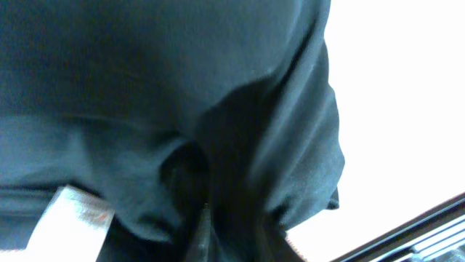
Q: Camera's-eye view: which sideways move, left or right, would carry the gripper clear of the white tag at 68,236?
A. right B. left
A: A. right
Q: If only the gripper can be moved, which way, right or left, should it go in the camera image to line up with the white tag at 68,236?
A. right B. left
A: B. left
